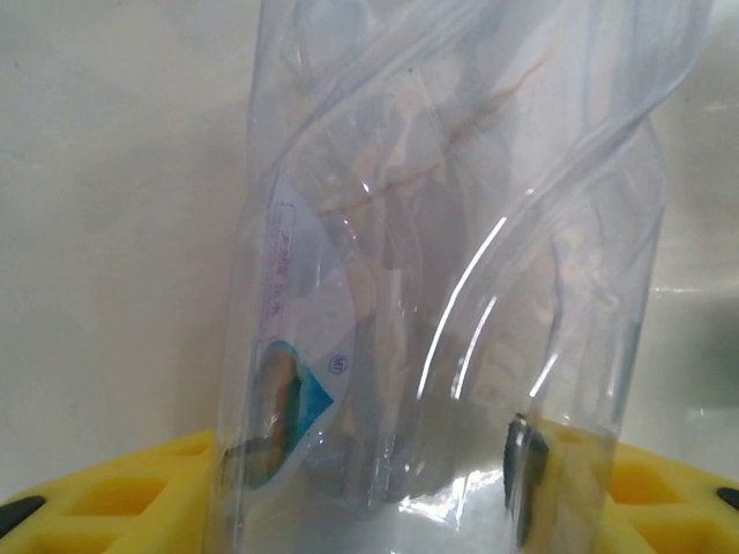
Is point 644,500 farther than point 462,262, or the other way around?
point 462,262

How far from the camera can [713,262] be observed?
3.86 inches

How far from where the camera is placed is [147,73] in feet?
0.28

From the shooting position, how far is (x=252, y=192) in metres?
0.09

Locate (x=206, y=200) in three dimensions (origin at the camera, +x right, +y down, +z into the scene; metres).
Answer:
(-0.032, -0.015, 0.089)

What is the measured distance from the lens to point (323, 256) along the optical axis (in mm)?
92

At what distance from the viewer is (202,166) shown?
0.09 metres

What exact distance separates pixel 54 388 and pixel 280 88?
2.99 inches

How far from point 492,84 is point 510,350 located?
0.06 meters

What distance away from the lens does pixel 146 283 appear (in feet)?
0.30

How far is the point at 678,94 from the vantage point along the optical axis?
0.303 feet

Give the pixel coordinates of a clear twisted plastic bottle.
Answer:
(439, 289)

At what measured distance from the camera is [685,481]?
64 mm

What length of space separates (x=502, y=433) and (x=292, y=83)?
8.5cm

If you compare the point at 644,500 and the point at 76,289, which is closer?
the point at 644,500

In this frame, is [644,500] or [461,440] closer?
[644,500]

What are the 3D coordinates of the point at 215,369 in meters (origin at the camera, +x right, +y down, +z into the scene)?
(-0.032, 0.019, 0.094)
